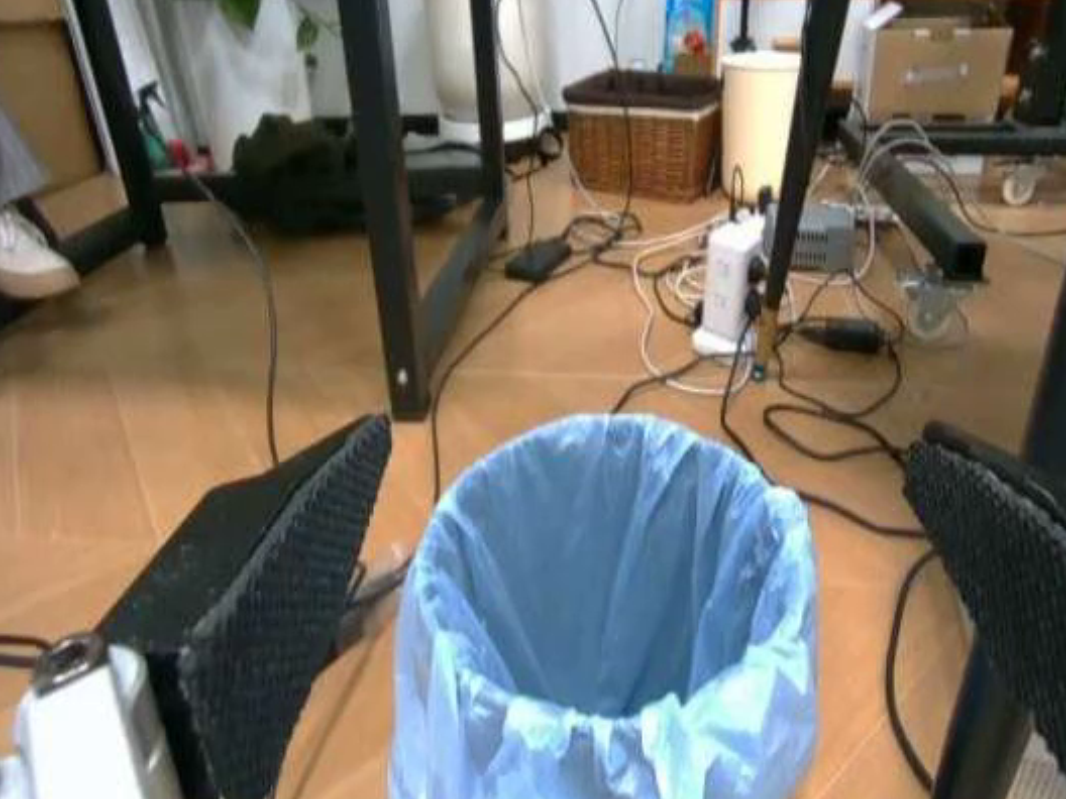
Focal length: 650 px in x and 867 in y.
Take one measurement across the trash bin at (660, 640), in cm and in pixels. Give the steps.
True size ~ 23.2 cm
Opposite edges: (394, 637), (816, 642)
Size in pixels = sqrt((816 - 394)**2 + (642 - 637)**2) = 422 px
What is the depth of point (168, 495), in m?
0.876
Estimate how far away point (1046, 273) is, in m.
1.380
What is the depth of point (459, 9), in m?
1.993
